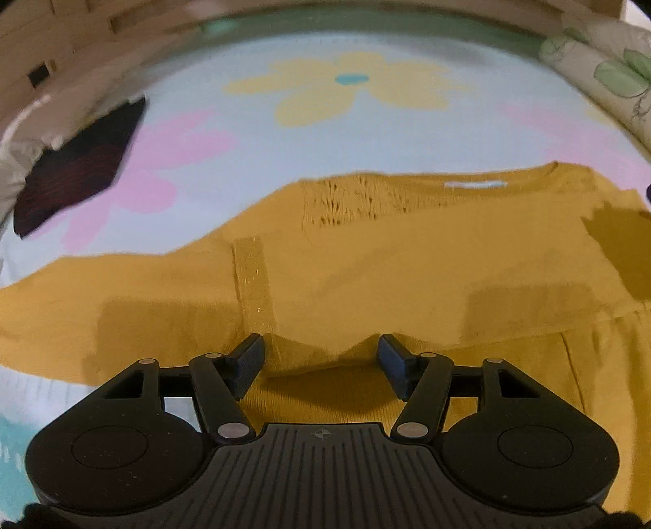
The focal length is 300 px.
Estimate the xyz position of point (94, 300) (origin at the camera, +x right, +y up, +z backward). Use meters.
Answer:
(-0.150, -0.017, -0.159)

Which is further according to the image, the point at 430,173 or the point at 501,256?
the point at 430,173

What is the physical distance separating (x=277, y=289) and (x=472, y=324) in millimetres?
103

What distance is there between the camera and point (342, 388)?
132 millimetres

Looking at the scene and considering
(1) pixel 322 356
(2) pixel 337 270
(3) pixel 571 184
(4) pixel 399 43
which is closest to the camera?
(1) pixel 322 356

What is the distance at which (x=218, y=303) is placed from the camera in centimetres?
15.7

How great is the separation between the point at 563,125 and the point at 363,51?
1.077 feet

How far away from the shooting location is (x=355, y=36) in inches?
18.27

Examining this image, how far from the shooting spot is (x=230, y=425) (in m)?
0.063

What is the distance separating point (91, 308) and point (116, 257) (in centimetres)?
3.9

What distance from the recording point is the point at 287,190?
191 millimetres

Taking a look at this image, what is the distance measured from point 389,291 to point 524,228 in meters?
0.108

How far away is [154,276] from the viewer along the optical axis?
6.41 inches

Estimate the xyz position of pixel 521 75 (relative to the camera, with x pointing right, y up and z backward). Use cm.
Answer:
(35.4, 35.7, -36.9)

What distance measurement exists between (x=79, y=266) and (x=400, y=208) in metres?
0.234

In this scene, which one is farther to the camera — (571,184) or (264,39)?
(264,39)

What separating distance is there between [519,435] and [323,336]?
104 mm

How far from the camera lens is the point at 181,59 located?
487 millimetres

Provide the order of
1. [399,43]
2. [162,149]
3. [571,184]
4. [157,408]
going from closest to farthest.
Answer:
[157,408], [571,184], [162,149], [399,43]

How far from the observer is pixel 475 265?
0.521 ft

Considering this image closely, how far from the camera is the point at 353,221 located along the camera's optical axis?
18.2 cm

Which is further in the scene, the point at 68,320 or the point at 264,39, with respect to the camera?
the point at 264,39

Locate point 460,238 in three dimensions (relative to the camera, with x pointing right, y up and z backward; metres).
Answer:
(0.082, 0.022, -0.169)
